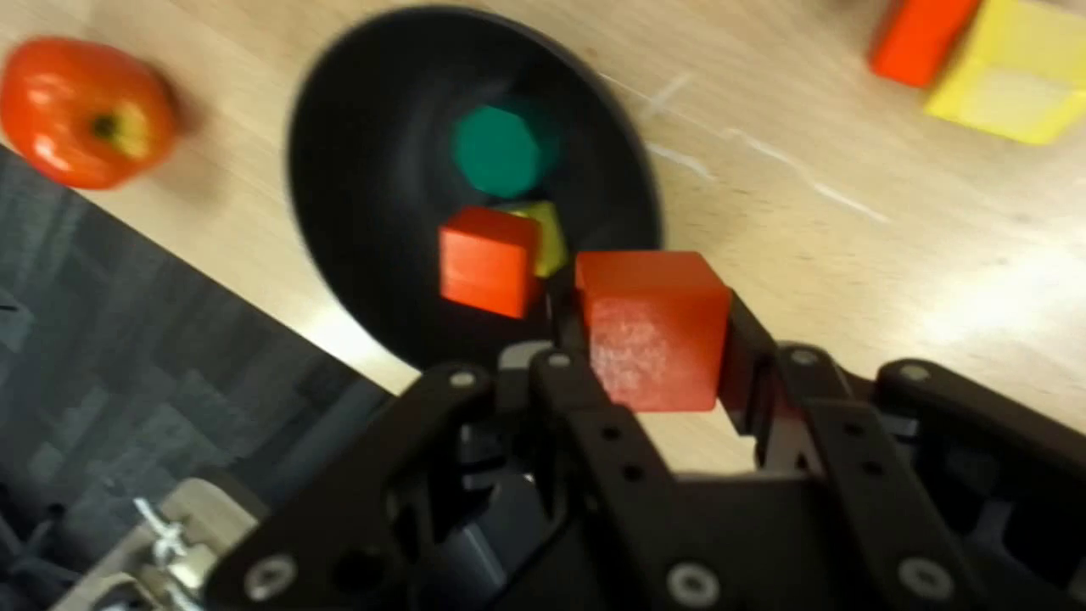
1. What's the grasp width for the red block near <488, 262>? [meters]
0.04m
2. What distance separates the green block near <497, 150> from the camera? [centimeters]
27cm
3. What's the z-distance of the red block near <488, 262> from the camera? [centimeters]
26cm
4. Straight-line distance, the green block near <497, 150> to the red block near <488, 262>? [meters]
0.05m
